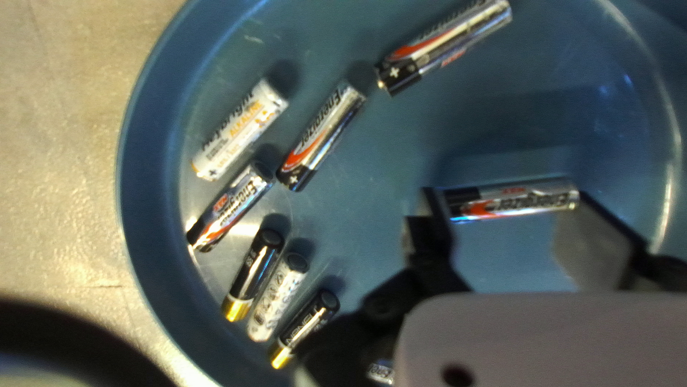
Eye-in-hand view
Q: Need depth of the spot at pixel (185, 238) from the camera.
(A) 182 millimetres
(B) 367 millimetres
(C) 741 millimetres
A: A
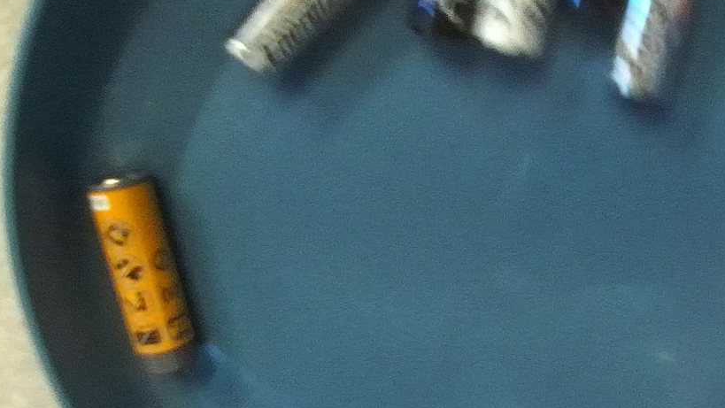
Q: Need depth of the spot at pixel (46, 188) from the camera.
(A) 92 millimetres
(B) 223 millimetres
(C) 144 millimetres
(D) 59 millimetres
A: B
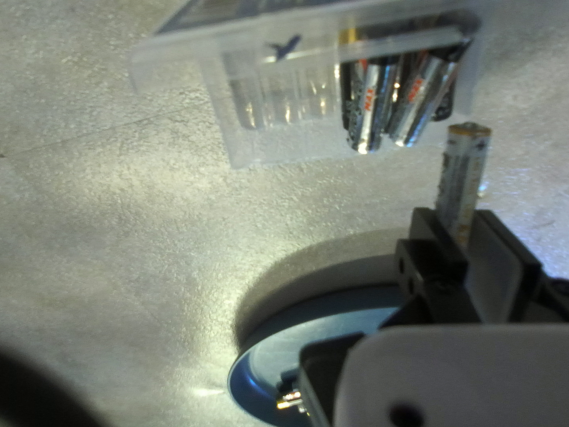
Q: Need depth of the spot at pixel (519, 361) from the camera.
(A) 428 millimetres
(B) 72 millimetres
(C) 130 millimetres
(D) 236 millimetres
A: B
